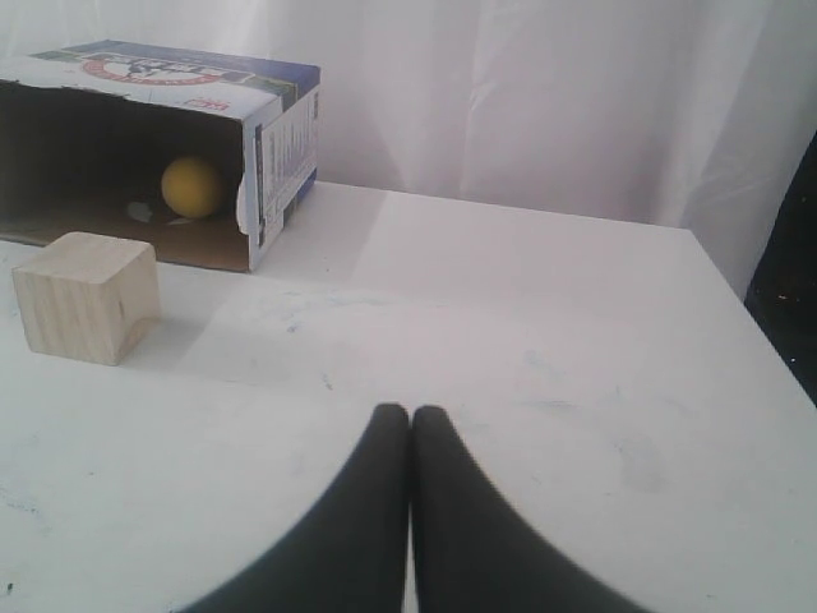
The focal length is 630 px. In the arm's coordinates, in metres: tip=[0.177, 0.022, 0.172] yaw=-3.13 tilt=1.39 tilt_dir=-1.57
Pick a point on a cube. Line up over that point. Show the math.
Cube: pixel (86, 290)
Where the gripper would land: below the picture
Gap right in the picture ≈ -0.185 m
Gap up in the picture ≈ 0.243 m
Picture right, in the arm's axes = (cos(yaw), sin(yaw)) = (cos(-3.13), sin(-3.13)) = (-1.000, -0.012)
Picture up, in the arm's axes = (-sin(yaw), cos(yaw)) = (0.012, -1.000)
Move = gap right × picture right + gap up × picture up = -0.185 × (-1.000, -0.012) + 0.243 × (0.012, -1.000) = (0.188, -0.241) m
Target = tip + move = (0.177, 0.022) + (0.188, -0.241) = (0.365, -0.219) m
Distance to move = √(0.188² + (-0.241)²) = 0.306 m
Lined up already (within 0.02 m)? 0.306 ≥ 0.02, so no
